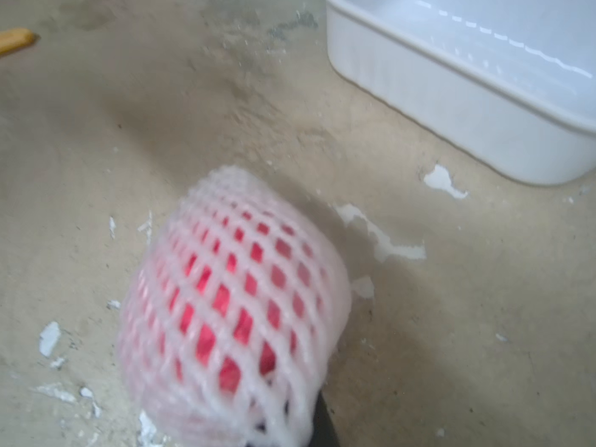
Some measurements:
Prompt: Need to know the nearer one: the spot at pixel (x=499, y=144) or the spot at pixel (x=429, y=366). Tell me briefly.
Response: Going with the spot at pixel (x=429, y=366).

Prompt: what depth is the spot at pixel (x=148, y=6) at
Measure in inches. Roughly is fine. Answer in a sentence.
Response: Its depth is about 13 inches.

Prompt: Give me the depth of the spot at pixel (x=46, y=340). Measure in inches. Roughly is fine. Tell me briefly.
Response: Maybe 7 inches.

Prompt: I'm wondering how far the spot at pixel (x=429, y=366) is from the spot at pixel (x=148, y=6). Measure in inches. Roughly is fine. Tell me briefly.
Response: Best guess: 17 inches.

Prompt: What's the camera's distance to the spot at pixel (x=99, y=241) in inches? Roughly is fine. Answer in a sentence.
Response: It's 8 inches away.

